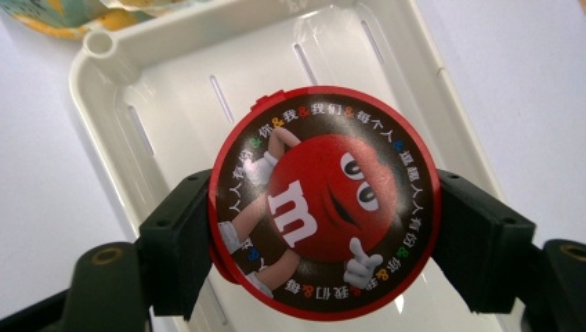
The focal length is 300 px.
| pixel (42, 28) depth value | 17.3 cm |
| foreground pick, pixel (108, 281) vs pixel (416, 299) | pixel (108, 281) |
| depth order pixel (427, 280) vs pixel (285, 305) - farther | pixel (427, 280) |
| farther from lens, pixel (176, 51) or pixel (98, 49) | pixel (176, 51) |
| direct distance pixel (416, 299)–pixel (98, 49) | 25.4 cm |
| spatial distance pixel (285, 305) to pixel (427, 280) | 17.3 cm |
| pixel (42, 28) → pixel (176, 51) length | 7.3 cm |
